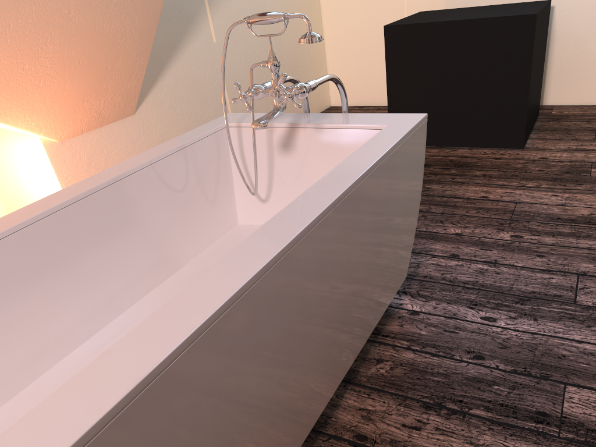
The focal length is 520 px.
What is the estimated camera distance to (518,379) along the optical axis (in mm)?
1511

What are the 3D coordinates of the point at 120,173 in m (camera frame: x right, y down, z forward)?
(-0.52, -0.21, 1.51)

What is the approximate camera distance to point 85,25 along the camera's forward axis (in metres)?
2.04

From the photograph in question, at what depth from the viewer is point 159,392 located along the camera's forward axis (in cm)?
72

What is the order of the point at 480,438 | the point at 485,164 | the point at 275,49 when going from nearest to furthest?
the point at 480,438, the point at 485,164, the point at 275,49

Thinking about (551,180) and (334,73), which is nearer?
(551,180)

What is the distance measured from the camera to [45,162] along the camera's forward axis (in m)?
2.40

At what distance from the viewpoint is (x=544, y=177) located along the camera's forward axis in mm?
2775

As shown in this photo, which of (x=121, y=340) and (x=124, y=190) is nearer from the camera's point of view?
(x=121, y=340)

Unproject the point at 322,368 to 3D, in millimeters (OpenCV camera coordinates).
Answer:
(61, 306, 1274)

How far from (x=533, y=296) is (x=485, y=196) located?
922 millimetres

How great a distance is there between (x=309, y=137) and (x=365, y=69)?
10.1 feet

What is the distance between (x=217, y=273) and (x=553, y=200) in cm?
214

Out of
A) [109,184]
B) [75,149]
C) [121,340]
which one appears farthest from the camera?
[75,149]

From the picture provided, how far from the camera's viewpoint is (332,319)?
1.25 m

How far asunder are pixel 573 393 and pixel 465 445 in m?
0.36

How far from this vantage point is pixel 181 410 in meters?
0.78

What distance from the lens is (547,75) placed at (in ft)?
12.9

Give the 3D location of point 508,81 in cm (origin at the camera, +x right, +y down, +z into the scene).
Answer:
(125, -97, 306)

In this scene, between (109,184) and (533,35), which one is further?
(533,35)

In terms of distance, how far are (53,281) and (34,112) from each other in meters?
1.12

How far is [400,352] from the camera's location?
1.67 m

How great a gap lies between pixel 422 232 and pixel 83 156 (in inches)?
66.2
